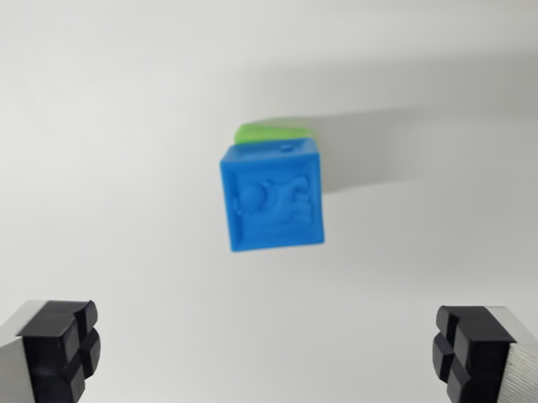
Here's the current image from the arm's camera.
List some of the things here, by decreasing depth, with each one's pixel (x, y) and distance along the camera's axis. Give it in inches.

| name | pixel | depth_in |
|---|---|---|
| green block | [246, 133] | 11.4 |
| blue cube | [272, 189] | 9.2 |

